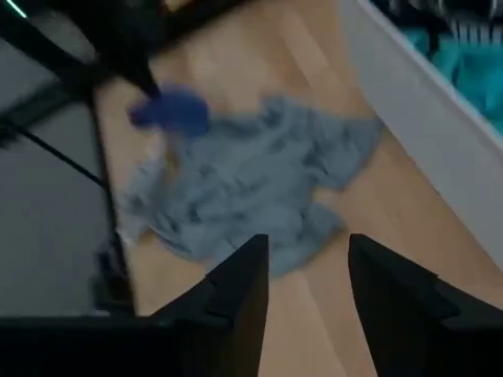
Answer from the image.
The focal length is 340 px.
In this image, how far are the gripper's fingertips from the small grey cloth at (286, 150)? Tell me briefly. Around 37.3 cm, I'd say.
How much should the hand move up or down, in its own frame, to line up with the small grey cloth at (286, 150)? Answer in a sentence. Go 5.9 cm down.
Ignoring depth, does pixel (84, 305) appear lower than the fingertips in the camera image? Yes.
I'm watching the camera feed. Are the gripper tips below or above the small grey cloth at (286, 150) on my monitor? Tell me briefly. In the photo, the gripper tips are below the small grey cloth at (286, 150).
